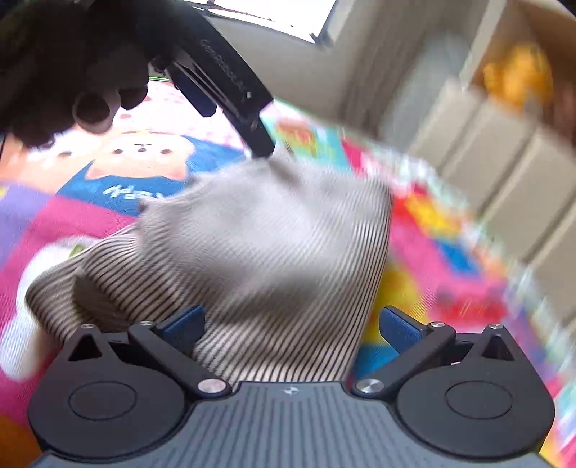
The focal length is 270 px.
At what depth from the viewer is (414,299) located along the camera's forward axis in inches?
8.46

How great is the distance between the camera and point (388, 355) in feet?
0.55

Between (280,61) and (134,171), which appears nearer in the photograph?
(134,171)

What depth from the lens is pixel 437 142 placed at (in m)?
0.70

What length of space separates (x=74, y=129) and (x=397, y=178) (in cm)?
52.1

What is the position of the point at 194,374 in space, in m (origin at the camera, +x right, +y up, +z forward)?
(-0.025, -0.034, 0.061)

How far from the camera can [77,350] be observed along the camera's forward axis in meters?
0.06

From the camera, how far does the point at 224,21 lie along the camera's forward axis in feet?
3.07

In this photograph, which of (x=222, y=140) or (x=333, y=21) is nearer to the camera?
(x=222, y=140)

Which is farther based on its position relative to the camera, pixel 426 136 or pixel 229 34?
pixel 229 34

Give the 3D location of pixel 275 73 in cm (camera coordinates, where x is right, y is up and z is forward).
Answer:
(-7.5, 89.6, 120.0)

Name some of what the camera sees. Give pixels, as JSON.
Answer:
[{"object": "shirt", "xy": [259, 245]}]

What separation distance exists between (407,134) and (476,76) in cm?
67.9

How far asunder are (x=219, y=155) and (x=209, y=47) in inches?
7.91

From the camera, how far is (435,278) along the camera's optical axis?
0.807 feet

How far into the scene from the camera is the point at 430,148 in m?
0.72

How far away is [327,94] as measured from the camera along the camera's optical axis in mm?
1332

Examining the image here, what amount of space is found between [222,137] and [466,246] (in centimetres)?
37.7
